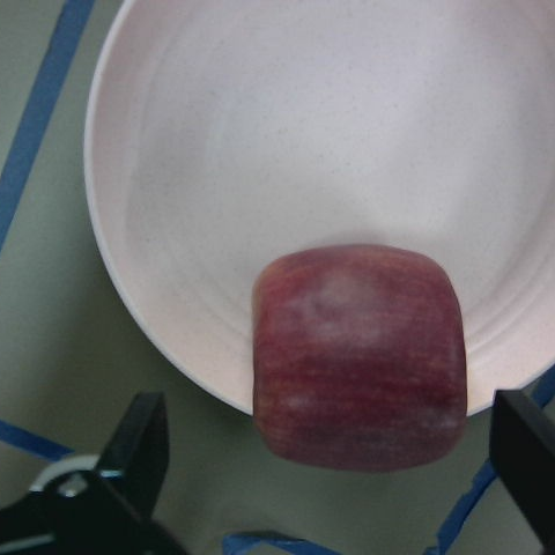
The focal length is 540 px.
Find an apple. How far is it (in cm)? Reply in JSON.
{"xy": [360, 353], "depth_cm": 15.0}
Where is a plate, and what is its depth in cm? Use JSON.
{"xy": [470, 133], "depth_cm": 20.3}
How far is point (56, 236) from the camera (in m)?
0.215
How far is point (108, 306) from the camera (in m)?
0.223
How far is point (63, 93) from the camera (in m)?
0.201
